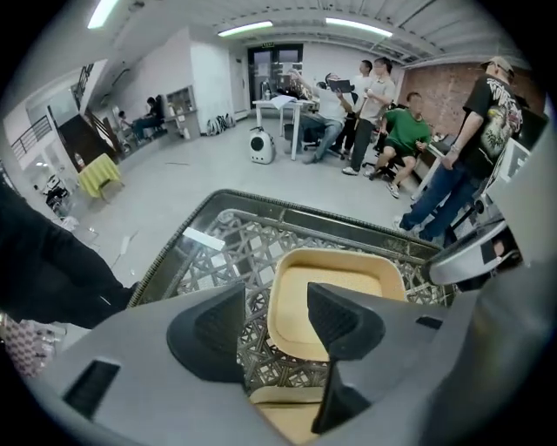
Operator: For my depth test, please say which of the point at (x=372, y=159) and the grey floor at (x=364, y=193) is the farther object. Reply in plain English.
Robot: It's the point at (x=372, y=159).
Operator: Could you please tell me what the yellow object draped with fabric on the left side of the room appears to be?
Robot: A cloth-covered table
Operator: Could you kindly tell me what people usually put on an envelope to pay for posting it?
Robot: A postage stamp
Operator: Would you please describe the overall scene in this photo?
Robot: A gripper is held over a dark crate with a lattice-patterned bottom and pale containers inside. Beyond it is a bright, open room where several people are standing or sitting. There are tables, a brick wall and long ceiling lights in the background.
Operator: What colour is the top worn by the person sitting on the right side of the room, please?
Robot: The seated person's top is green.
